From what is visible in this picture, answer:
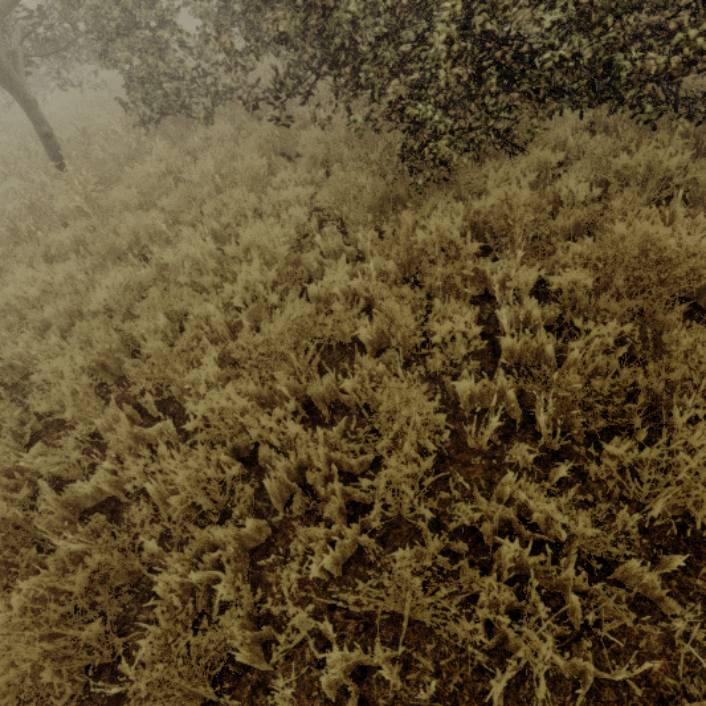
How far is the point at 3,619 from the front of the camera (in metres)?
2.20

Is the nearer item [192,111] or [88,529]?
[88,529]

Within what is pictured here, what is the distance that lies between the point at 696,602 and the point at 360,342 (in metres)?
2.78

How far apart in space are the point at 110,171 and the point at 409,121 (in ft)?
17.2

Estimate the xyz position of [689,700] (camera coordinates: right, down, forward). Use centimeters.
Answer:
(155, 160, 200)

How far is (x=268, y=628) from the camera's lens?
2341 millimetres

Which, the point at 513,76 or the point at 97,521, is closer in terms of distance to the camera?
the point at 97,521

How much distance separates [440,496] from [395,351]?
1.16 meters

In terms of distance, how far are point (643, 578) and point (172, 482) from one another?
276cm

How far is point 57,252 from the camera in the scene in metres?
5.86

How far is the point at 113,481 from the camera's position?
3157 millimetres

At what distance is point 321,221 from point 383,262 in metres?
1.85

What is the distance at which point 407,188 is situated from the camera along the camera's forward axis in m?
4.65

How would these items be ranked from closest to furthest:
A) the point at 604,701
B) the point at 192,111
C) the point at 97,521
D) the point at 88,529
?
the point at 604,701
the point at 88,529
the point at 97,521
the point at 192,111

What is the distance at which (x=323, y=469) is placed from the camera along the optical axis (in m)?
2.83

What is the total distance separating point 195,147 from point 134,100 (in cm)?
135

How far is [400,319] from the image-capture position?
3.47 metres

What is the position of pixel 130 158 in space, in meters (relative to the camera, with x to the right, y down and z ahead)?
(-4.23, -3.70, 7.93)

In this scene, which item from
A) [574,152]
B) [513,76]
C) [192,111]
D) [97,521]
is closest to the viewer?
[97,521]

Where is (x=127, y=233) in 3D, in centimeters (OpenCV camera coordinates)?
(-284, -150, 526)

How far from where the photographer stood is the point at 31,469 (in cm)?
320

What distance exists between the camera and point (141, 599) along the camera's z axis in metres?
2.71
